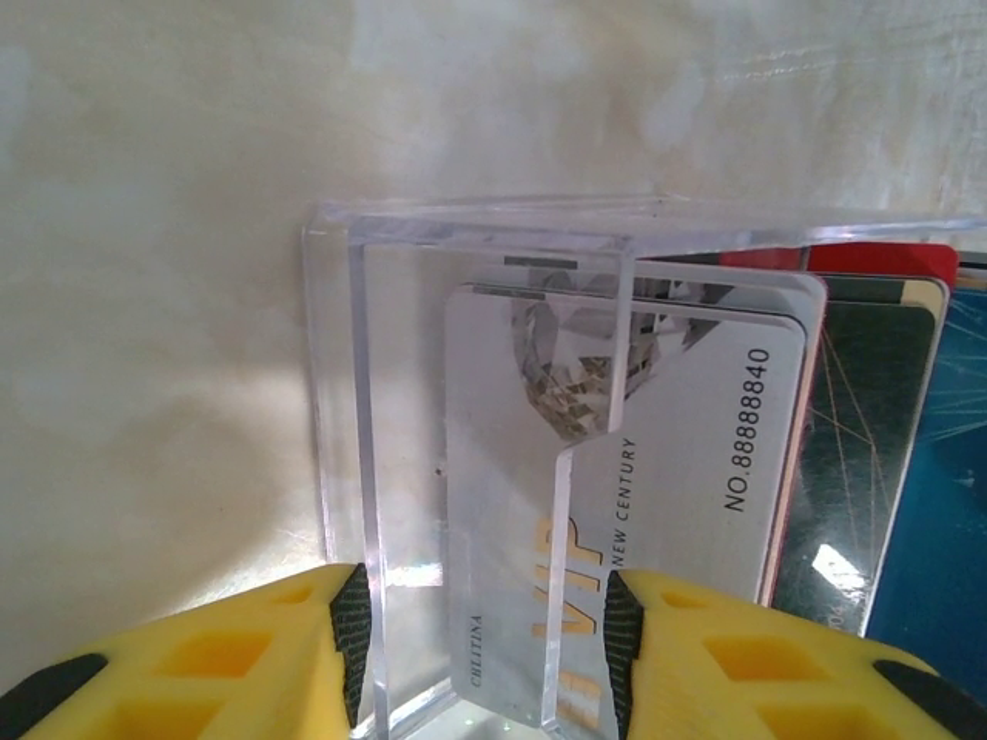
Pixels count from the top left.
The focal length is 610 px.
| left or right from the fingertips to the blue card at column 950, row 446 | right |
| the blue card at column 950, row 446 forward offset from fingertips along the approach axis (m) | 0.019 |
